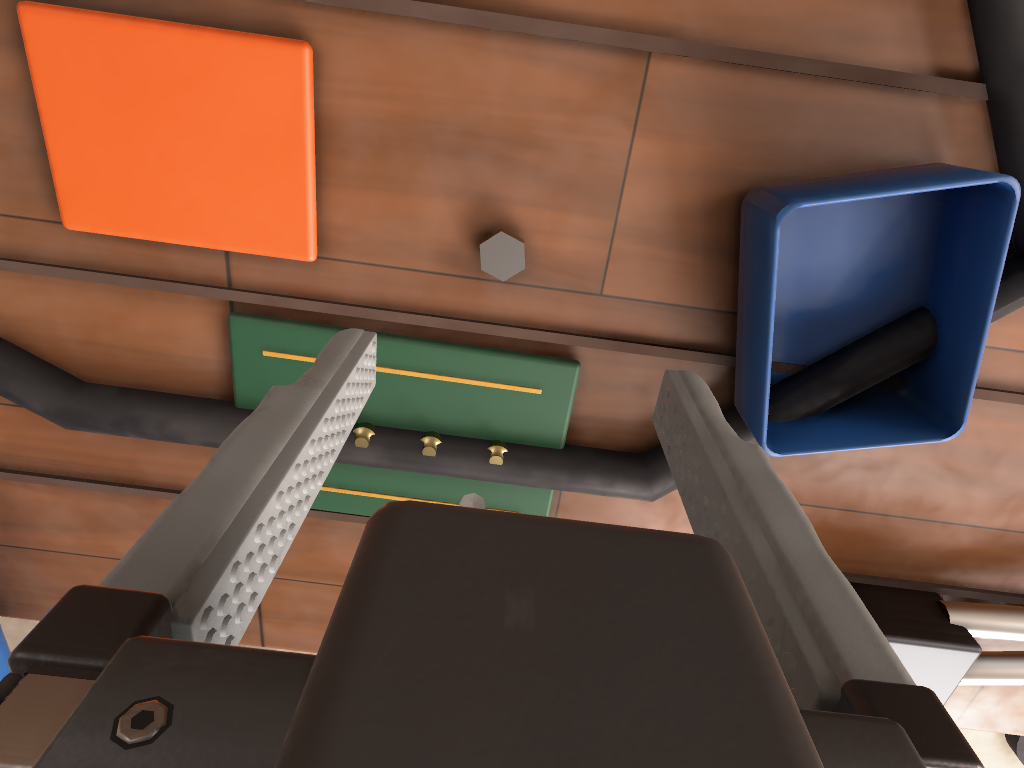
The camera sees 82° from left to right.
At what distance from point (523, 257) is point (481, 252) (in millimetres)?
22

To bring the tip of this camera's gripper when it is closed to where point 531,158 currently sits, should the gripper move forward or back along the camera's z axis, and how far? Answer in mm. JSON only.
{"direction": "forward", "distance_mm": 124}

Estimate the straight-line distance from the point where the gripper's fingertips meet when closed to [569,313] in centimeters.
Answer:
16.6

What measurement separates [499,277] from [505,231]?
2.3cm

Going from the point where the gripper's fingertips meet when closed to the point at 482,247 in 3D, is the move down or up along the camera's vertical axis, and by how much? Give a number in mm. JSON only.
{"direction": "up", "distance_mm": 67}

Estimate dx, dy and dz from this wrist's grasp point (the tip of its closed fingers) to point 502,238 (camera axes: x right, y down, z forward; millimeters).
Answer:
(-7, -71, 130)

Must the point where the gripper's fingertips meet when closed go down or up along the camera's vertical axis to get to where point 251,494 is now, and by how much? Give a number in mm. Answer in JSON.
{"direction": "down", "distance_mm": 20}

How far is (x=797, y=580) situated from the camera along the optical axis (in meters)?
0.093

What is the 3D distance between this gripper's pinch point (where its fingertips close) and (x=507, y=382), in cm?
17.1

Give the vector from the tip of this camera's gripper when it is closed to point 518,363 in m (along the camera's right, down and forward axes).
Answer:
(0.002, -0.010, 0.165)

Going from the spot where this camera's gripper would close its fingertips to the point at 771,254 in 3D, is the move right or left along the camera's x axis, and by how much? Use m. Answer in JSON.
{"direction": "right", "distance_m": 0.113}

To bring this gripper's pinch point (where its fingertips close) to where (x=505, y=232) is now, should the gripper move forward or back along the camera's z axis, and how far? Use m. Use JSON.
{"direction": "forward", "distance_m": 0.131}

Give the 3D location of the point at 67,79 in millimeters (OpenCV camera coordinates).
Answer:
(-208, -142, 276)

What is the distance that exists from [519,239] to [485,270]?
0.024 metres

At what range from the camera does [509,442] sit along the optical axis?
35.7cm

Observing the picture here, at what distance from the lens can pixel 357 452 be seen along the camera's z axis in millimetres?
350

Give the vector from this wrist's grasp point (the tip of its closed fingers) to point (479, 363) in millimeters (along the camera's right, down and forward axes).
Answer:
(-20, -10, 166)

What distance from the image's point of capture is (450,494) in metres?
0.376

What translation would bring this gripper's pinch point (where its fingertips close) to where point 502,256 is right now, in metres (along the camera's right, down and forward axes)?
(-0.007, -0.063, 0.134)

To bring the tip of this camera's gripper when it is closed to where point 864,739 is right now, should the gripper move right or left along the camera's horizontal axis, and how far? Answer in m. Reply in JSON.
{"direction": "right", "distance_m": 0.034}
